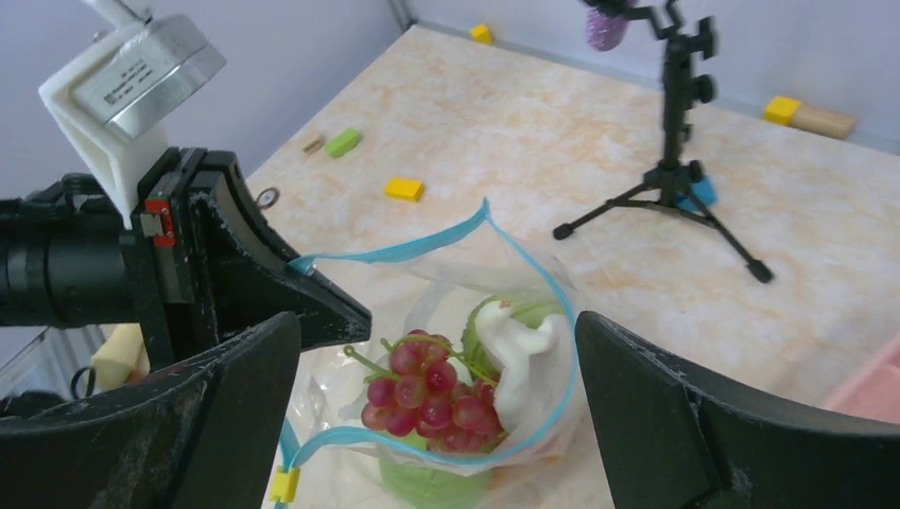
To grasp the pink basket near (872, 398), the jaws have to slide right.
Moving straight along its axis, the tool tip reaches the level of the pink basket after 0.056 m.
